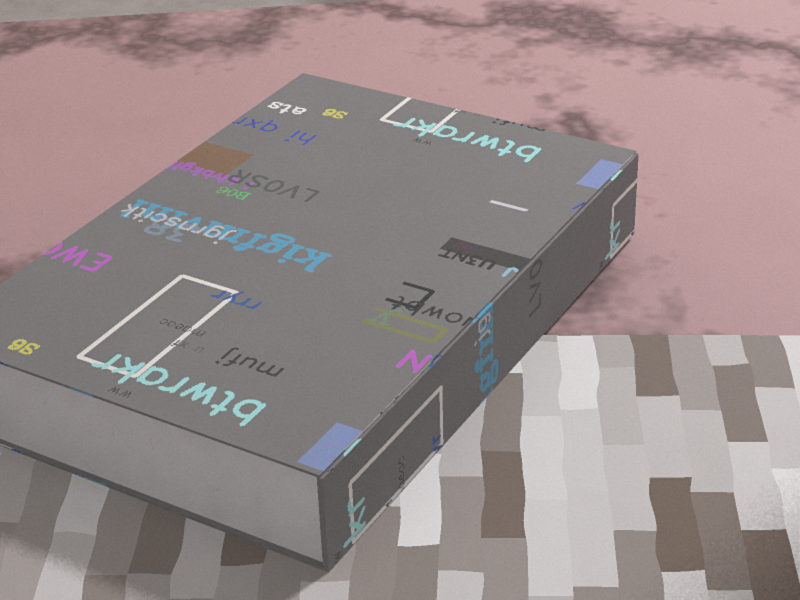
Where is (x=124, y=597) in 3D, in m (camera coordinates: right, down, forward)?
(-0.079, 0.085, 0.483)

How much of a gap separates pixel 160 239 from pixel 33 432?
85 millimetres

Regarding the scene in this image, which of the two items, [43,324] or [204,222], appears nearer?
[43,324]

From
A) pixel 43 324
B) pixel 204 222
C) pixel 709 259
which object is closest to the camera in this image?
pixel 43 324

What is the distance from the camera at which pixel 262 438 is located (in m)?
0.485

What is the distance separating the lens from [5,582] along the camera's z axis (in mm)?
489

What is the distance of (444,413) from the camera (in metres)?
0.532

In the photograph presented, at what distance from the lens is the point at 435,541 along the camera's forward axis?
0.499 m

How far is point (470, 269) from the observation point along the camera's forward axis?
1.836 ft

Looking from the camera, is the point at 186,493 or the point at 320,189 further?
the point at 320,189

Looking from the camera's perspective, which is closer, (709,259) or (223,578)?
(223,578)

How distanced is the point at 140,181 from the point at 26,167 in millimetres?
52

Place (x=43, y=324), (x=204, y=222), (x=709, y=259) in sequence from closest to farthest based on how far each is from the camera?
(x=43, y=324), (x=204, y=222), (x=709, y=259)

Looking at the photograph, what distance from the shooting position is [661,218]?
0.659 m

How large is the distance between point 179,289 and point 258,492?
0.092 m

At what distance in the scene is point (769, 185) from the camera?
2.227 ft

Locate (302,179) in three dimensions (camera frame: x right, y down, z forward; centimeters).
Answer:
(-3.6, -4.4, 61.5)

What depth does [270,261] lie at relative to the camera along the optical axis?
0.567 m

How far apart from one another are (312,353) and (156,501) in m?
0.066

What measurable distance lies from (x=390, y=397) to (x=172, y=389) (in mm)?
66

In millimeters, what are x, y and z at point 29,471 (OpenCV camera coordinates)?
(-117, 54, 533)

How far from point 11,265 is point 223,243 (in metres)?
0.109

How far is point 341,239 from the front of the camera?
0.578 metres
